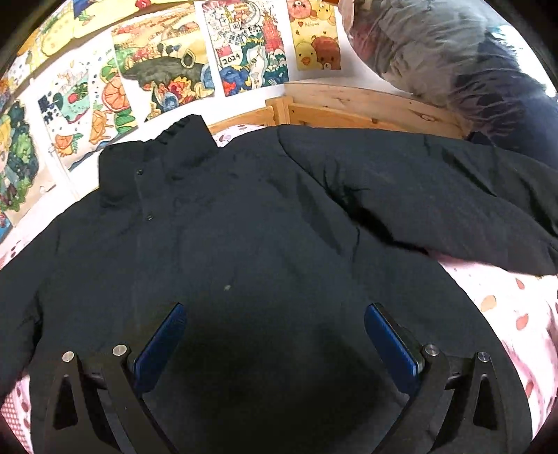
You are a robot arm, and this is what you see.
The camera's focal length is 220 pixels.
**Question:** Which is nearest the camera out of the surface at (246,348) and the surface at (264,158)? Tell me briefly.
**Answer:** Looks like the surface at (246,348).

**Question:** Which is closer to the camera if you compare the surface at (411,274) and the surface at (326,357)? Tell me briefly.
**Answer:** The surface at (326,357), by the look of it.

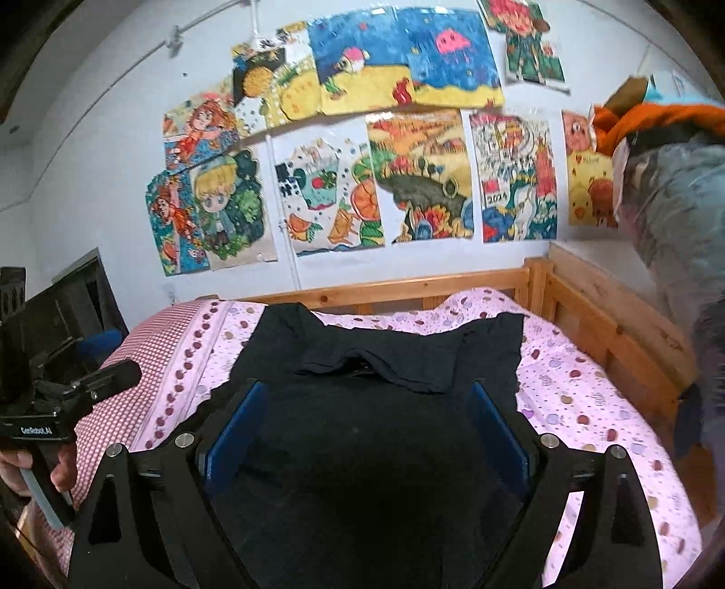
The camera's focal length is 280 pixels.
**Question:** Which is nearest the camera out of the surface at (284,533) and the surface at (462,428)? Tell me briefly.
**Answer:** Looks like the surface at (284,533).

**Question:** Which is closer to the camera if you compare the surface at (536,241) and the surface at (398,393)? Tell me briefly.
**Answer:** The surface at (398,393), by the look of it.

